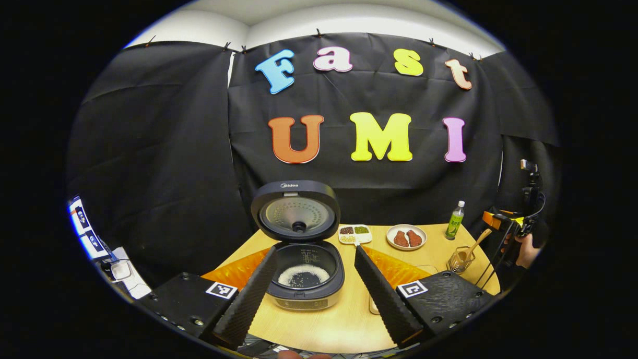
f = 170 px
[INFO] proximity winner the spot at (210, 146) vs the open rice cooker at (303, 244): open rice cooker at (303, 244)
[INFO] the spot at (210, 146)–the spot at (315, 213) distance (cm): 76
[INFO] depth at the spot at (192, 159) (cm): 68
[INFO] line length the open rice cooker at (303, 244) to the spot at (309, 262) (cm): 9
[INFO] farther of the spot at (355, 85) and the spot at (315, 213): spot at (355, 85)
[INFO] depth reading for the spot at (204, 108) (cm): 68
